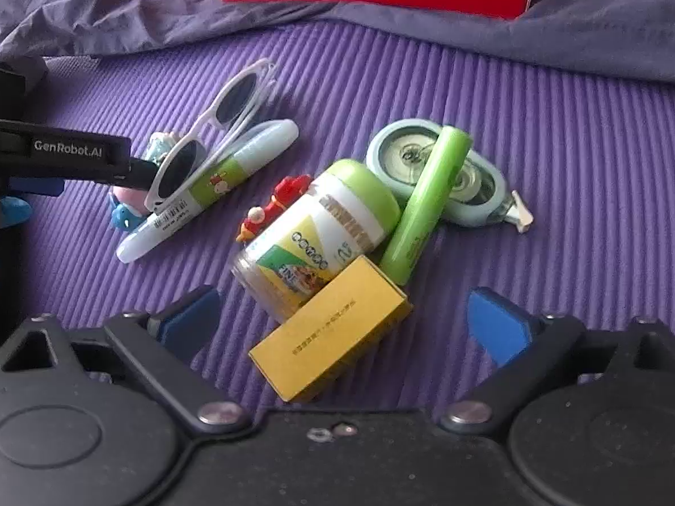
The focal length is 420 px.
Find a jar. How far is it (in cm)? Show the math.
Position in the image: (322, 231)
Opposite edges: (249, 293), (382, 182)
Span in the image = √((382 - 249)² + (293 - 182)²) = 173 px
Physical span ≈ 8.1 cm
Distance = focal length · physical span / span in the image = 420 · 8.1 / 173 = 19.7 cm
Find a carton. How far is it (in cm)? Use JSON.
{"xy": [328, 332], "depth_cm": 17.6}
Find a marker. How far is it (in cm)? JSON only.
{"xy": [207, 197], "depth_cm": 24.9}
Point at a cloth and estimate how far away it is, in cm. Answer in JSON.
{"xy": [667, 22], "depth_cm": 21.0}
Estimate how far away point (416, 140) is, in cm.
23.8
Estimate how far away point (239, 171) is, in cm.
25.2
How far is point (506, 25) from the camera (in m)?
0.259
